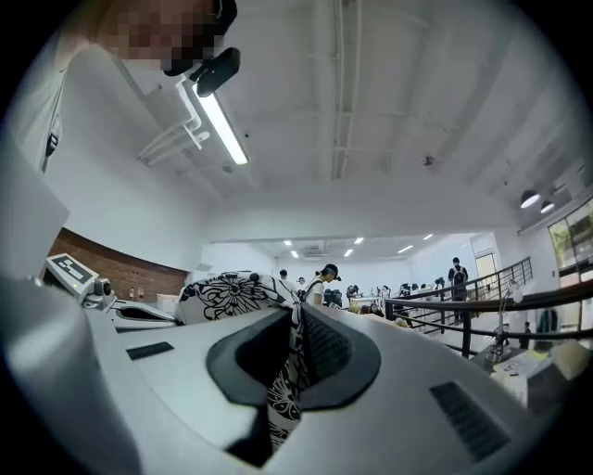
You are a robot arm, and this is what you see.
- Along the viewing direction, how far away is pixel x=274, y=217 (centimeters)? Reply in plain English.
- From the viewpoint of this photo, pixel x=274, y=217 is 271.4 cm away.
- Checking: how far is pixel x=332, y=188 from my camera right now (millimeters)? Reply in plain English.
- Seen from the camera, pixel x=332, y=188 lies at a depth of 2771 mm.
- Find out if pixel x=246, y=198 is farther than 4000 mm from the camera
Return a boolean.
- False
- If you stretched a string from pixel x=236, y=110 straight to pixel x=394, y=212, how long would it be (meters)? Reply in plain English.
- Straight-line distance, pixel x=236, y=110 to pixel x=394, y=212: 3.269 m.
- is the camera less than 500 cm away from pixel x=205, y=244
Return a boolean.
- True
